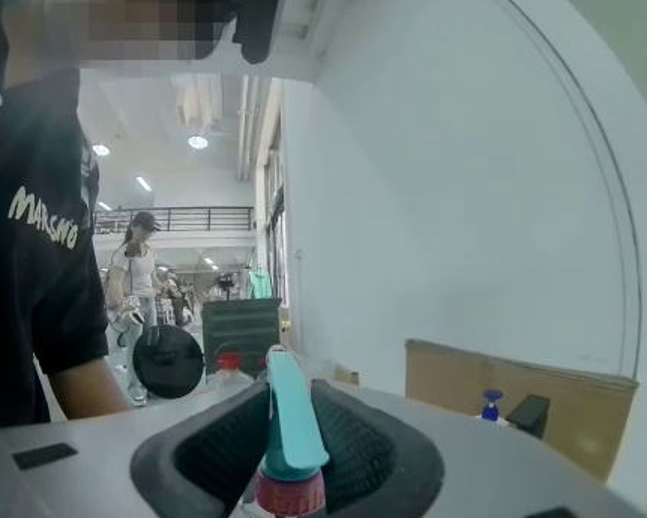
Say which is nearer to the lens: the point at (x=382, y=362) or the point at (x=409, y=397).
the point at (x=409, y=397)
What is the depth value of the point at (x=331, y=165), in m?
1.39 m
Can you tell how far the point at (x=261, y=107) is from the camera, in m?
4.54 m
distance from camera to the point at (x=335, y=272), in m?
1.36 m
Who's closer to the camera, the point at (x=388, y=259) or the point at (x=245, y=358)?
the point at (x=388, y=259)
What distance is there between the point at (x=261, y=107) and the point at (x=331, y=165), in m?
4.50 m
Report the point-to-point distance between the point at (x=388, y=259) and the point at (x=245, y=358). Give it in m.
1.02 m
